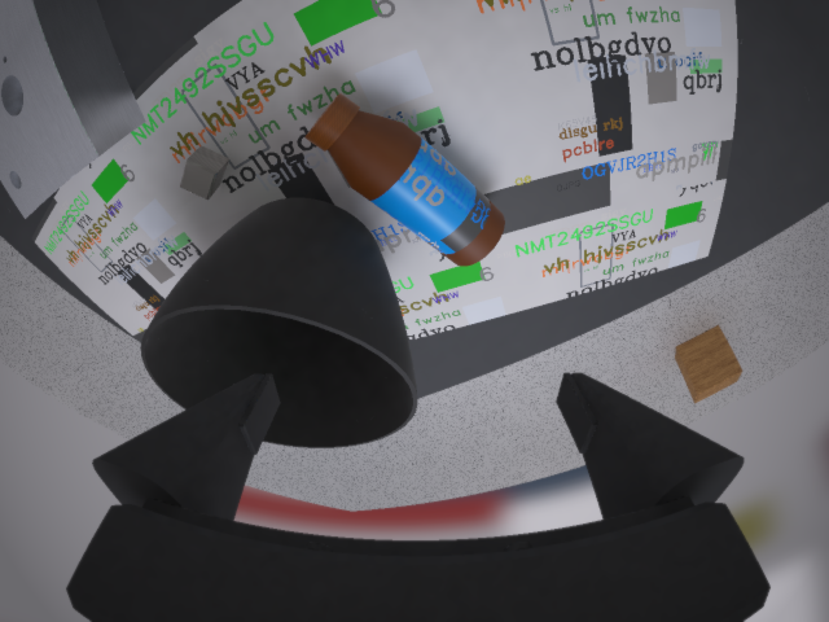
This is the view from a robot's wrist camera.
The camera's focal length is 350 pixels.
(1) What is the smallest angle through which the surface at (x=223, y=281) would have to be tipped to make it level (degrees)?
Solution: 86
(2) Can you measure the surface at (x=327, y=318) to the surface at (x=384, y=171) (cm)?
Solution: 7.7
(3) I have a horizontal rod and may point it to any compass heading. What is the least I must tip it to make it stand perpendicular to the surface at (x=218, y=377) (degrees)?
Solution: 9
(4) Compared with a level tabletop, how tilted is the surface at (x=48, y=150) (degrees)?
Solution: 0
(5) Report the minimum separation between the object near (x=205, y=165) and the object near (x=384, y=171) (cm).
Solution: 6.2
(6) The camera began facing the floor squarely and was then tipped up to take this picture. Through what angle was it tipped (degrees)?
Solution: 49
